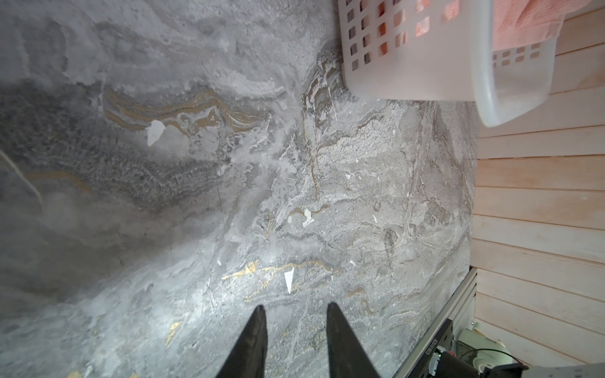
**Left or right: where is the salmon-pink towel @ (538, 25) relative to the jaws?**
Right.

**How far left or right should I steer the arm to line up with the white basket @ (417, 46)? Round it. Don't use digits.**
Three inches to the right.

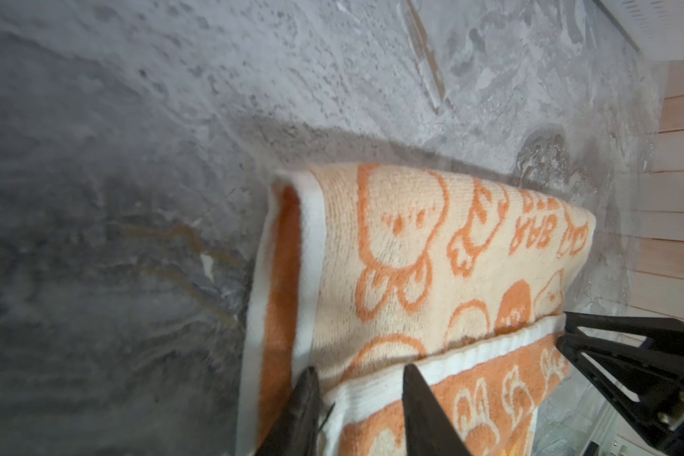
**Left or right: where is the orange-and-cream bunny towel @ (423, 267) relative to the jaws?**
Right.

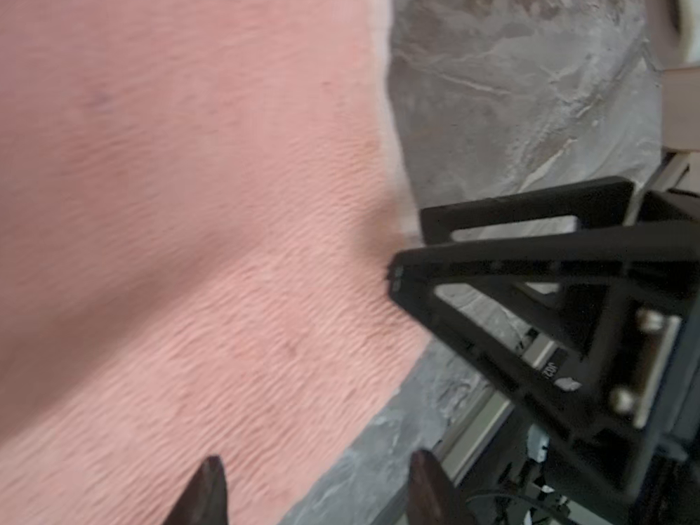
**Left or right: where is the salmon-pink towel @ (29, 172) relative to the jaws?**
Left.

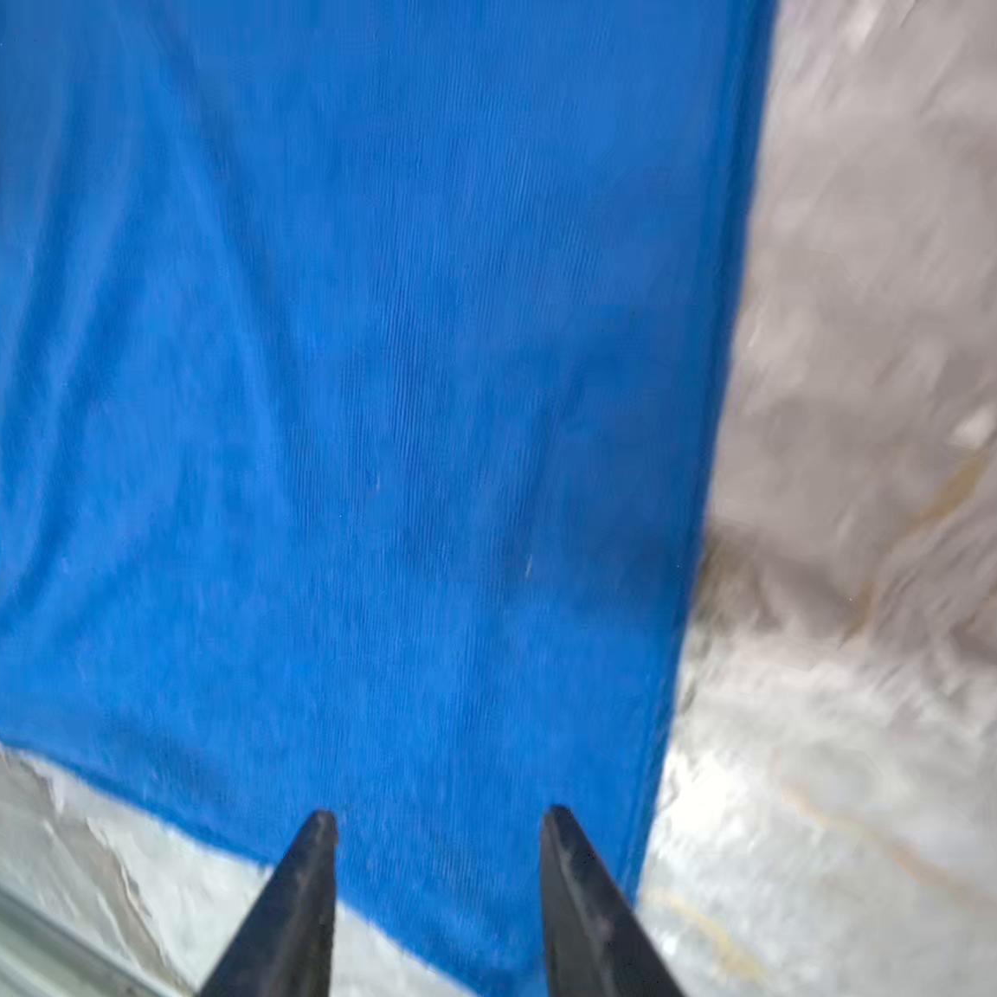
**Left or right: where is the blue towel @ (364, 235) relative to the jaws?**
Left.

